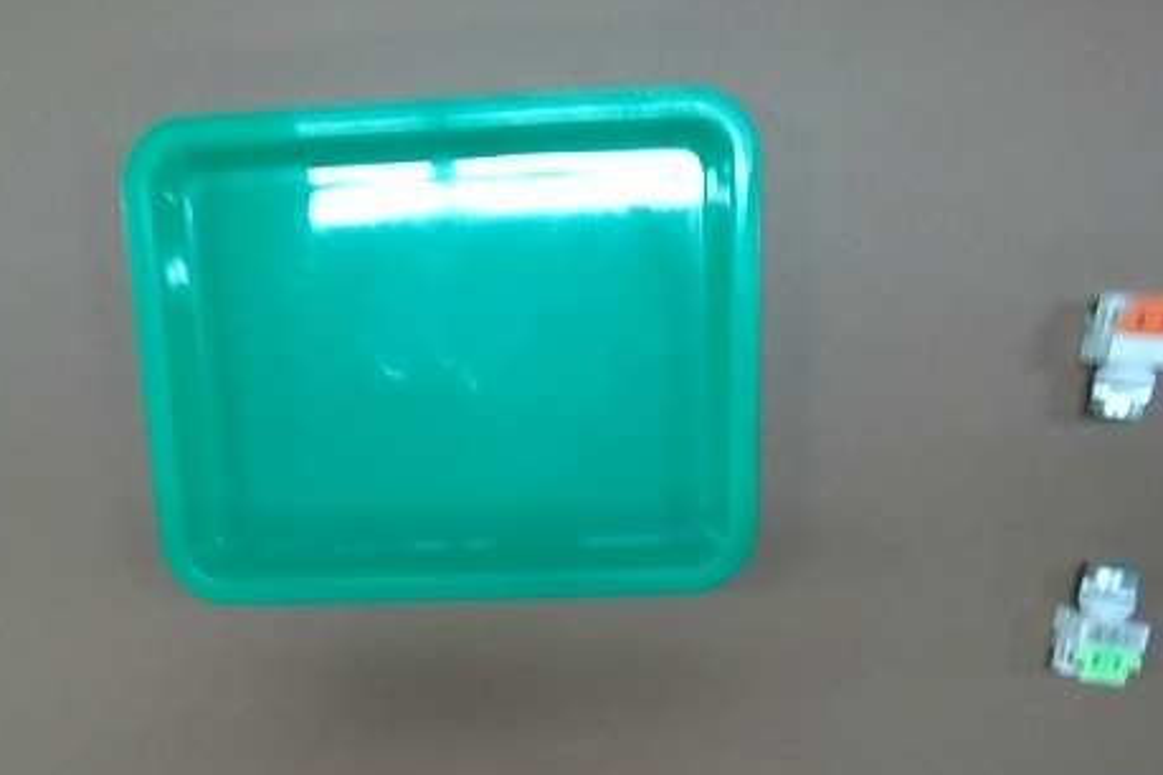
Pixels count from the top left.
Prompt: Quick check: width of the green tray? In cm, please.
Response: Edge to edge, the green tray spans 33.1 cm.

